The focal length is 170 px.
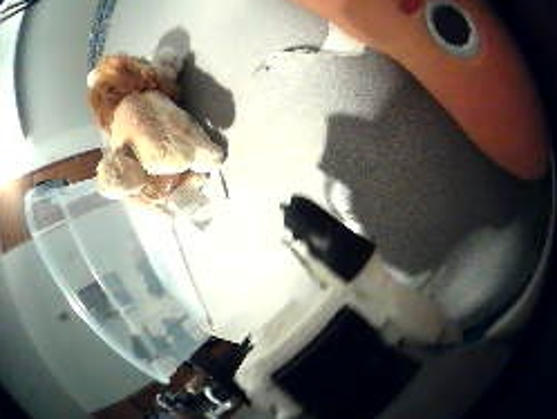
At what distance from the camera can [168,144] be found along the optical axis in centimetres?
6.5

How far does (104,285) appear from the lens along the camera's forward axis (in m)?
0.29

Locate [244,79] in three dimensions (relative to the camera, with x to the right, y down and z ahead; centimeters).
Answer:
(-1.7, -7.8, 8.2)

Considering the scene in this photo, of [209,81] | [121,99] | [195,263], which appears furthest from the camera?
[195,263]

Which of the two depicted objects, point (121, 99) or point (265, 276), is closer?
point (121, 99)

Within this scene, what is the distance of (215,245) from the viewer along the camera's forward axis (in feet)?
0.57

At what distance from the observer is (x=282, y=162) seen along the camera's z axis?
9.6 centimetres

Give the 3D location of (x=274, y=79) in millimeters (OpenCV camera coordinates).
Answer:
(0, -70, 76)

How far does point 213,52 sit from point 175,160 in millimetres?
86

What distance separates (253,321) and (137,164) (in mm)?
232

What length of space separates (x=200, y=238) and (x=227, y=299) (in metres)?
0.10

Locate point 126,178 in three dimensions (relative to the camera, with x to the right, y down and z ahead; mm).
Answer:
(-75, -14, 61)

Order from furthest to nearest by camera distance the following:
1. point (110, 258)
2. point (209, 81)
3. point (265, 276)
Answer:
1. point (110, 258)
2. point (265, 276)
3. point (209, 81)

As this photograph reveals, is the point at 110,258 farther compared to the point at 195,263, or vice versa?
the point at 110,258

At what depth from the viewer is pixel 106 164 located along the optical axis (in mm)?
55

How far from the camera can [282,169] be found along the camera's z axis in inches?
3.85

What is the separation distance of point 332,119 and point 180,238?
248 mm

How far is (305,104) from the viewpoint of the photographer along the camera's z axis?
0.248 feet

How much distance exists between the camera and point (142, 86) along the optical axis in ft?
0.22

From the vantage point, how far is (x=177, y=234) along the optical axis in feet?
0.74

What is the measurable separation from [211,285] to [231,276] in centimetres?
7.8

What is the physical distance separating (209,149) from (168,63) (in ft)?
0.28
